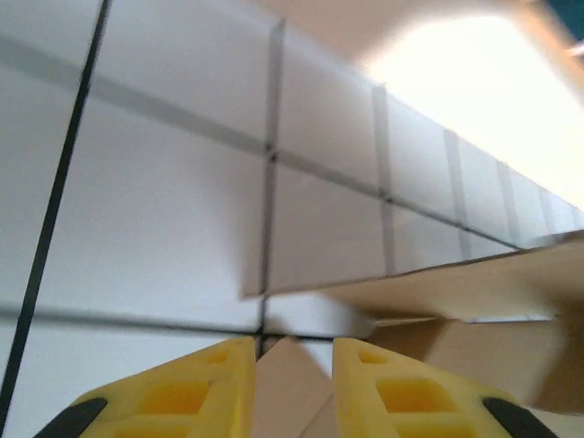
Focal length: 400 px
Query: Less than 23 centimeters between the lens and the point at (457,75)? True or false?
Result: false
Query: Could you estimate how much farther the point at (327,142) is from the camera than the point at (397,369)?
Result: 18.8 centimeters
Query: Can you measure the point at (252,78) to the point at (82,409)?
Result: 20.8 centimeters
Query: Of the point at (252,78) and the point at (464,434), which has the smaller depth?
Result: the point at (464,434)
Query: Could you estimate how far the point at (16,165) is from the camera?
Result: 14.9 centimeters
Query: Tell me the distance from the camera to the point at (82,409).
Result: 6.1 centimeters
